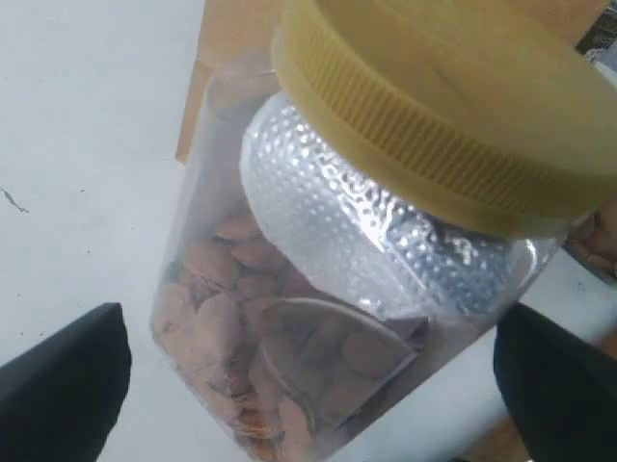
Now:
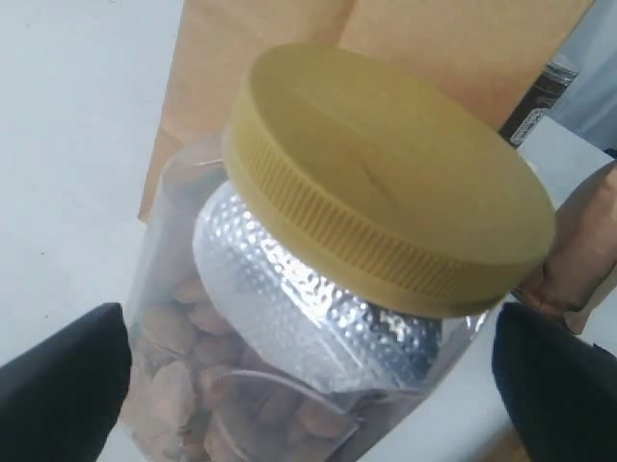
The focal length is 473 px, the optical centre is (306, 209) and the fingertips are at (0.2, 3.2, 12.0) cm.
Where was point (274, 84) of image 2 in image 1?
out of view
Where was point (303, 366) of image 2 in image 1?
[358, 291]
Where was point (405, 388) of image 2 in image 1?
[470, 315]
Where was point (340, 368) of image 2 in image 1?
[399, 292]
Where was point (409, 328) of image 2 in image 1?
[476, 251]
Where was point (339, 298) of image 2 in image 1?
[401, 216]
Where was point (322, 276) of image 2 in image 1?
[383, 191]
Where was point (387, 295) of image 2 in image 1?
[457, 210]
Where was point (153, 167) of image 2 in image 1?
[190, 102]
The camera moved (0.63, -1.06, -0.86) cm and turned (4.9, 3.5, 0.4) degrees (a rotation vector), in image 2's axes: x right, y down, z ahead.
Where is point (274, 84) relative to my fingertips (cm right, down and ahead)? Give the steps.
Match in image 1: out of view, so can't triangulate
Estimated depth ≈ 12.0 cm
Right of the camera = (x − centre x) × depth ÷ focal length = (274 − 306) × 12.0 ÷ 473 = -0.8 cm
Down from the camera = (y − centre y) × depth ÷ focal length = (84 − 209) × 12.0 ÷ 473 = -3.2 cm
Offset = (right, down, depth) − fingertips = (-0.8, -3.2, 12.0) − (0.2, 3.2, 12.0) = (-1.0, -6.4, 0.0) cm
Is that point where the fingertips would close? no
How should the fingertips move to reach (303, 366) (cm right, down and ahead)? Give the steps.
Match in image 1: (358, 291)
Lens distortion: small
Without the rotation = (358, 291) rotated by (-4.9, -3.5, -0.4) degrees = (330, 333)
Shift in y = 333 − 366 = -33 px
Pixels from centre = 333 − 209 = 124 px
Depth = (focal length × move down − pixels from centre × move ahead) ÷ shift = (473 × (-1.06) − 124 × (-0.86)) ÷ (-33) = (-501.38 − (-106.64)) ÷ (-33) = -394.74 ÷ (-33) = 12.0 cm
Right of the camera = (x − centre x) × depth ÷ focal length = (303 − 306) × 12.0 ÷ 473 = -0.1 cm
Down from the camera = (y − centre y) × depth ÷ focal length = (366 − 209) × 12.0 ÷ 473 = 4.0 cm
Offset = (right, down, depth) − fingertips = (-0.1, 4.0, 12.0) − (0.2, 3.2, 12.0) = (-0.3, 0.8, 0.0) cm
Is that point where the fingertips would close? yes
